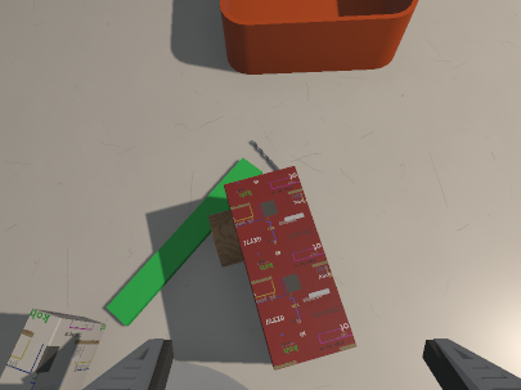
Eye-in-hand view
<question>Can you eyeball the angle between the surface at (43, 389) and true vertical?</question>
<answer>0 degrees</answer>
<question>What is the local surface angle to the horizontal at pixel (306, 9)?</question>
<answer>0 degrees</answer>
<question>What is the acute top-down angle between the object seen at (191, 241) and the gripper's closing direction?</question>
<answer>50 degrees</answer>
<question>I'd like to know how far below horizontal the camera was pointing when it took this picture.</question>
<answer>67 degrees</answer>
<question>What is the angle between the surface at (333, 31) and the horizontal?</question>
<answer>90 degrees</answer>
